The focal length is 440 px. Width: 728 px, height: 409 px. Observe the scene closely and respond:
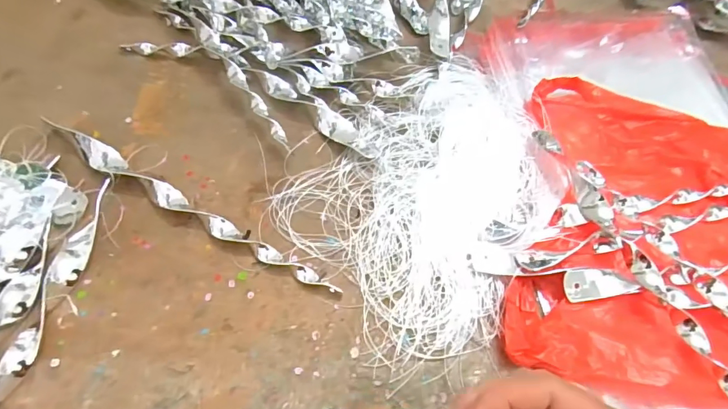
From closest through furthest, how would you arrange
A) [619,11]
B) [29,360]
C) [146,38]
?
[29,360] < [146,38] < [619,11]

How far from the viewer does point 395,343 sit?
1.069 feet

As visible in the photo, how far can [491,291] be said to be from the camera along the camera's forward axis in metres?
0.351

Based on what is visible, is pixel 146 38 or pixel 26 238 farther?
pixel 146 38

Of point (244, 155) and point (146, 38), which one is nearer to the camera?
point (244, 155)

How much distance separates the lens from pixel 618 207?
37.7cm

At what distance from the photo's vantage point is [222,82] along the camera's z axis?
443mm

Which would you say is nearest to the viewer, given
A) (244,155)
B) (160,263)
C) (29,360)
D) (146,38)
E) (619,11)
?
(29,360)

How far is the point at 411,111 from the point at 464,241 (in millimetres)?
146

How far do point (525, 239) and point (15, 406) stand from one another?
0.380m

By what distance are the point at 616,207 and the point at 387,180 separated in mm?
197

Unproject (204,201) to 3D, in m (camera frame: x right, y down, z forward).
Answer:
(-0.135, -0.002, 0.376)

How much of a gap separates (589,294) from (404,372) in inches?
6.14

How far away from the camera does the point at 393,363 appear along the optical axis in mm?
320

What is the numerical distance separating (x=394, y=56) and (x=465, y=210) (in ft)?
0.641

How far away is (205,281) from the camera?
13.40 inches

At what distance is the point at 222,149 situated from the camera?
40.7 cm

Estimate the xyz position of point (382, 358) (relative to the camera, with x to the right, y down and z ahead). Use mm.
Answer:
(13, 112, 321)

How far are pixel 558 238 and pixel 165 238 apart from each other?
0.327 meters

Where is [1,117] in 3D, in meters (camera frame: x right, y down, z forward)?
(-0.322, -0.077, 0.392)

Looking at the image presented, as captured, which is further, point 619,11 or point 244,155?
point 619,11

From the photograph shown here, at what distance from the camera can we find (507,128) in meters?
0.429

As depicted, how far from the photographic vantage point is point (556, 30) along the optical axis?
0.531 metres
